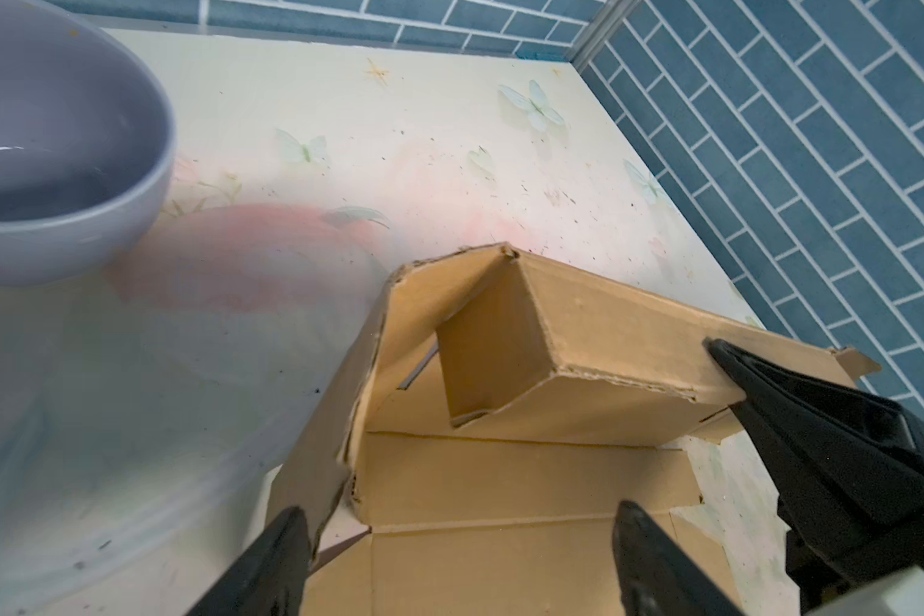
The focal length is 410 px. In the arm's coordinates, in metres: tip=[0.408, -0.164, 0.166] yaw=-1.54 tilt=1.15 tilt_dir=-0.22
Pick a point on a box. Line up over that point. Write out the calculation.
Box: at (518, 378)
Going straight down, the gripper lands at: (296, 563)
Error right in the picture ≈ 0.032 m
Error up in the picture ≈ 0.043 m
Picture right, in the arm's axes = (cos(yaw), sin(yaw)) = (cos(-1.54), sin(-1.54)) = (0.031, -1.000)
Picture up, in the arm's axes = (-sin(yaw), cos(yaw)) = (1.000, 0.031)
Move = error right × picture right + error up × picture up = 0.032 × (0.031, -1.000) + 0.043 × (1.000, 0.031) = (0.044, -0.031) m
Goal = tip + move = (0.408, -0.164) + (0.044, -0.031) = (0.452, -0.195) m
Distance to move = √(0.044² + (-0.031)²) = 0.054 m
Lined up to begin with (within 0.02 m)? 0.054 ≥ 0.02, so no
